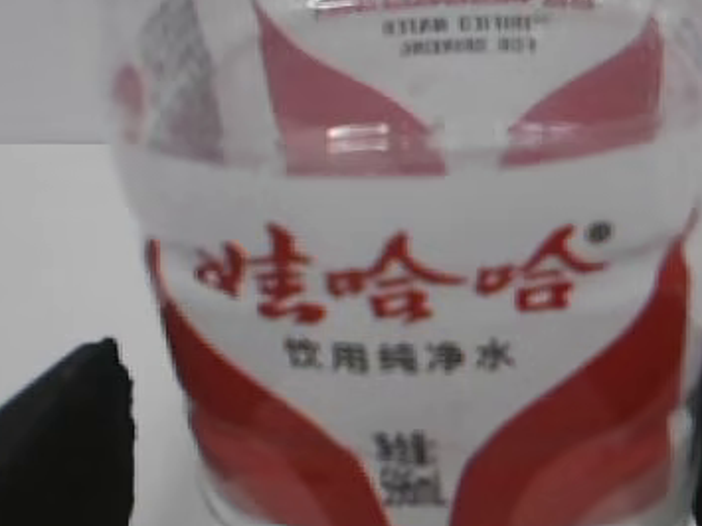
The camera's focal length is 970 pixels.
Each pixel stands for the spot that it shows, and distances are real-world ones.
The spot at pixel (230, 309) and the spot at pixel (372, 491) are 2.5 centimeters apart.
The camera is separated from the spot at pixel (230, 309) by 9.0 centimeters.
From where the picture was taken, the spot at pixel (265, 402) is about 9.6 centimeters away.
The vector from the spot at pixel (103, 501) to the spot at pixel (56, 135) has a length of 30.6 centimeters.
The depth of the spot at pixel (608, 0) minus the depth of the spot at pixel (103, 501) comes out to 21.0 centimeters.
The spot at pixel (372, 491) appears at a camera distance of 9.9 centimeters.
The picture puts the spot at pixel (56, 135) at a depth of 39.7 centimeters.
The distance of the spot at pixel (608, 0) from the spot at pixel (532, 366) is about 26.8 centimeters.
